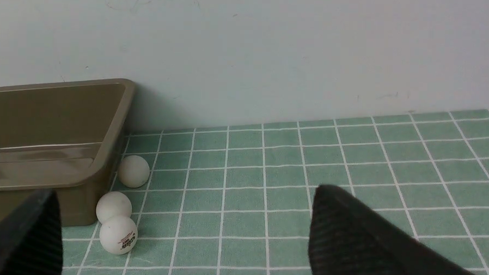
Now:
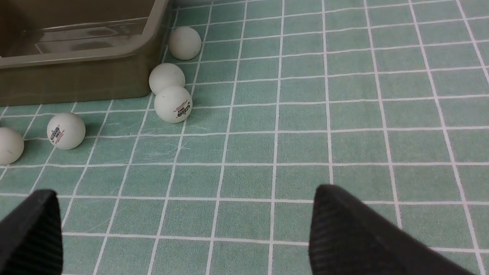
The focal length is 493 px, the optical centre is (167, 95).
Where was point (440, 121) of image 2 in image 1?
hidden
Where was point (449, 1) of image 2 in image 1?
[374, 144]
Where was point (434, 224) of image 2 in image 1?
out of view
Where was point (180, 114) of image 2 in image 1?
[125, 245]
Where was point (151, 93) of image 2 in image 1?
[97, 221]
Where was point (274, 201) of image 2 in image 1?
out of view
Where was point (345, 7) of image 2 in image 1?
[283, 144]
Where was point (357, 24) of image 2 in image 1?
[293, 162]
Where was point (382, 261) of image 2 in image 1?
on the gripper
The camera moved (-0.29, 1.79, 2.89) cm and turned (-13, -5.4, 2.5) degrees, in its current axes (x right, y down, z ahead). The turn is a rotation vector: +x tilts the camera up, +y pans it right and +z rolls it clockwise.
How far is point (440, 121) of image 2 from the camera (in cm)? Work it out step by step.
Match in image 1: hidden, so can't triangulate
Depth by eye ≈ 44.7 cm
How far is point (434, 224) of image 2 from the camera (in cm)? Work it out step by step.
Match in image 1: out of view, so can't triangulate
Depth by eye ≈ 37.9 cm
